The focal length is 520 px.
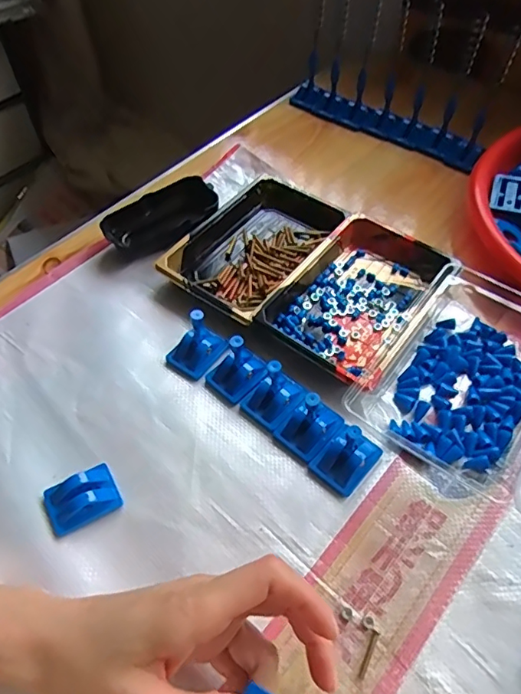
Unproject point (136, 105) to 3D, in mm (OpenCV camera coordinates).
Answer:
(-291, -569, 1227)

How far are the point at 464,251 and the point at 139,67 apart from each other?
1.045m

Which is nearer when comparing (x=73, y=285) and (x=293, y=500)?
(x=293, y=500)

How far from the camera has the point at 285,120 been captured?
633 mm

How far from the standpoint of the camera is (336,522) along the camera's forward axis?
342 mm

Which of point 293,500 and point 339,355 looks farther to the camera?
point 339,355

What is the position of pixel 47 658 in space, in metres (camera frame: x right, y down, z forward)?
(-0.100, 0.146, 0.244)

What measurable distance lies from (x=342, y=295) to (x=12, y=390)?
0.279 m

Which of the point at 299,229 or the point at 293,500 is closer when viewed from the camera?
the point at 293,500

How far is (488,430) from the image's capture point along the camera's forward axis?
374mm

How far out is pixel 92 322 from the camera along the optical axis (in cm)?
44.5

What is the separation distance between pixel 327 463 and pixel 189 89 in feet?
3.910

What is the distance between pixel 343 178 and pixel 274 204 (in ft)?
0.315

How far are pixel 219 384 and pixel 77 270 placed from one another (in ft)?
0.617

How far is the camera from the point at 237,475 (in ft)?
1.182

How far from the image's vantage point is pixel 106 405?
0.394 meters

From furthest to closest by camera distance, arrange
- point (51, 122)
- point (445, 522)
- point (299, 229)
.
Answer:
point (51, 122) → point (299, 229) → point (445, 522)

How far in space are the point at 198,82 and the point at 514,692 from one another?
1351 millimetres

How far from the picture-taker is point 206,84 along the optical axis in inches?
51.18

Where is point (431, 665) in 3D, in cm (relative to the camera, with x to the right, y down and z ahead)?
(9.6, 17.9, 29.2)

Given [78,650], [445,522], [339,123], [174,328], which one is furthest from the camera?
[339,123]

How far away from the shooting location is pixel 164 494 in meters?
0.350

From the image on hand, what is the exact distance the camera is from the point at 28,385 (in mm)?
409
